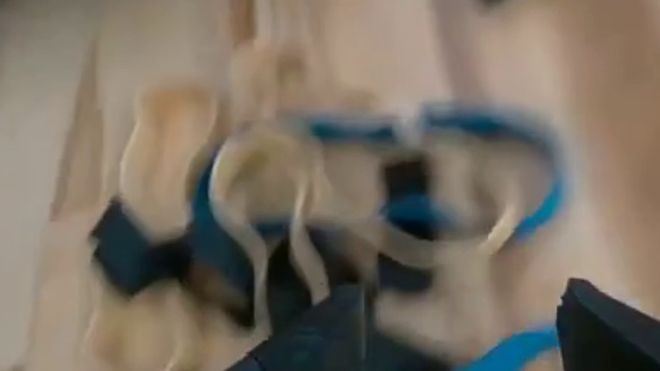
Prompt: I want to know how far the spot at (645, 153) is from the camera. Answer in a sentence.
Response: From the lens, the spot at (645, 153) is about 0.183 m away.

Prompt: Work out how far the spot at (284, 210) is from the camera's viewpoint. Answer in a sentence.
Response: The depth of the spot at (284, 210) is 0.237 m.

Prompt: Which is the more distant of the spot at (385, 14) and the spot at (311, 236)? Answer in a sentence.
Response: Given the spot at (385, 14) and the spot at (311, 236), the farther one from the lens is the spot at (385, 14).

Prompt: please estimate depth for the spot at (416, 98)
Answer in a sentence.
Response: The distance from the camera to the spot at (416, 98) comes out to 0.233 m.

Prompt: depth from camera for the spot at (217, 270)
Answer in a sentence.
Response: The spot at (217, 270) is at a depth of 0.213 m.

